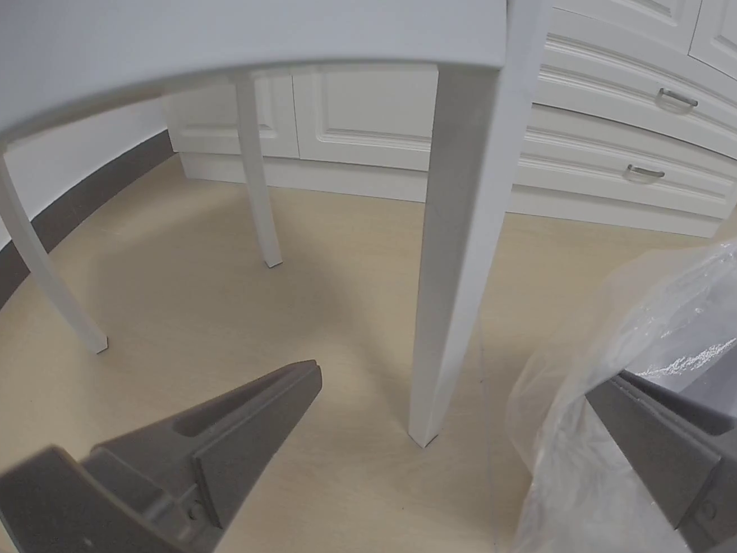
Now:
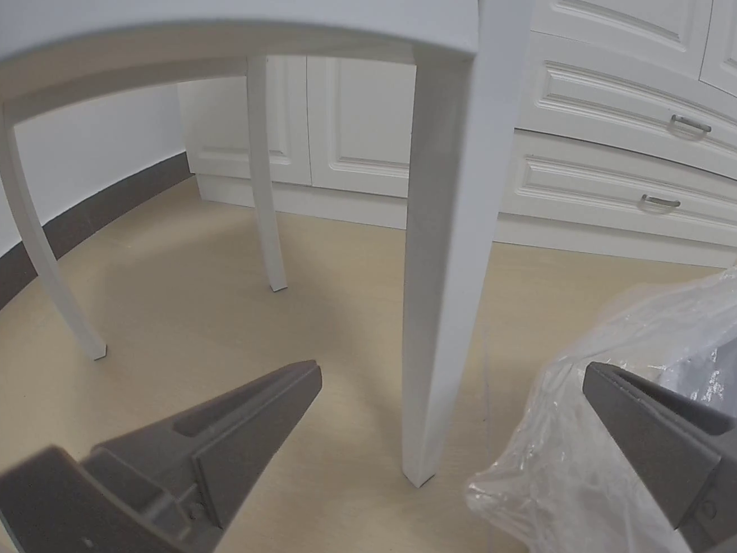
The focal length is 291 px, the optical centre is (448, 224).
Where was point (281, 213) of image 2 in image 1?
[270, 187]
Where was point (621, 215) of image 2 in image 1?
[608, 184]
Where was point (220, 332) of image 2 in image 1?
[220, 312]
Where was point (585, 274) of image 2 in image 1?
[572, 241]
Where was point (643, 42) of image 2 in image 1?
[635, 15]
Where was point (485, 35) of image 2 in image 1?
[511, 48]
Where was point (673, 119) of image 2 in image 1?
[661, 92]
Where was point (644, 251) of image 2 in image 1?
[629, 219]
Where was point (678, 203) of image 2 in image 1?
[663, 174]
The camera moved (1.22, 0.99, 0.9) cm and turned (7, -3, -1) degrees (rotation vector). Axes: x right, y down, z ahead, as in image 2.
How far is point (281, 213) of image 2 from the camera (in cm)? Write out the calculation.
Same point in image 1: (270, 187)
Lens distortion: too large to triangulate
Estimated depth ~ 68.0 cm
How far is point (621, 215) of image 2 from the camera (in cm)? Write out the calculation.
Same point in image 1: (608, 184)
Lens distortion: too large to triangulate
Estimated depth ~ 61.2 cm
